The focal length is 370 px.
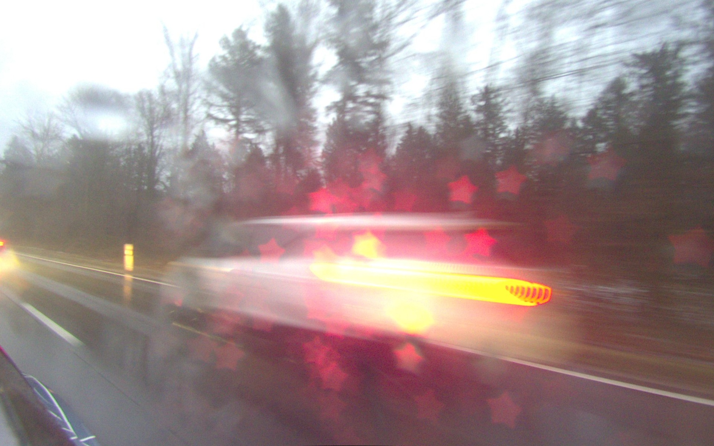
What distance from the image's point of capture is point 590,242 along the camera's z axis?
90.3 inches

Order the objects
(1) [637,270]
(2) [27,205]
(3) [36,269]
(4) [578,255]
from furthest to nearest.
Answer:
(2) [27,205] → (3) [36,269] → (4) [578,255] → (1) [637,270]

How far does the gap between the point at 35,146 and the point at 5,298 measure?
6896cm

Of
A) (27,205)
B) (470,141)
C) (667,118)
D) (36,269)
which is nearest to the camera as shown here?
(667,118)

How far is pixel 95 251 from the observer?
32697mm

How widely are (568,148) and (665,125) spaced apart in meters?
9.17

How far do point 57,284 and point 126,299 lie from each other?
13.8 feet

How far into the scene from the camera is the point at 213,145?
33.8 metres

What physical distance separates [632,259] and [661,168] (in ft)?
31.7

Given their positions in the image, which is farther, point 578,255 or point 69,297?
point 69,297

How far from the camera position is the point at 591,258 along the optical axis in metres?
2.27

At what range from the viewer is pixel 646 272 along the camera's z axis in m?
2.15

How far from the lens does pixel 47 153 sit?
198 ft

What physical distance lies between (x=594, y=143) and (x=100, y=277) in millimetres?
15632

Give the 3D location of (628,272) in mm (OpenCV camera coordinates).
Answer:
(1611, 290, 2158)

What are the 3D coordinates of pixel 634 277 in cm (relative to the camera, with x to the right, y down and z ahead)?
(161, 31, 212)

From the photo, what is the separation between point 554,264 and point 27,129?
79628 millimetres

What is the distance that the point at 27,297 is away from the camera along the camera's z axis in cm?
827

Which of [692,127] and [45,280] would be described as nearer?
[692,127]

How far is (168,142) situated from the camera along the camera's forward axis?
45.9m

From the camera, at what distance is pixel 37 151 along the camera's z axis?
5972cm

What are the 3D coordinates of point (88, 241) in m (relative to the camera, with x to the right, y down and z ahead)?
(-26.19, 1.91, 36.94)

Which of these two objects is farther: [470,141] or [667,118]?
[470,141]
